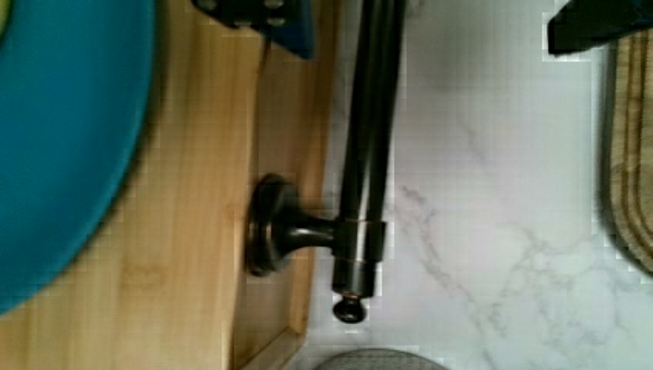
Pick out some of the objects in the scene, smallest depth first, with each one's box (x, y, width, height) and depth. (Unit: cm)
light wooden box: [0, 0, 339, 370]; 19.5 cm
blue plate: [0, 0, 156, 313]; 20.2 cm
black metal towel bar: [246, 0, 161, 324]; 21.3 cm

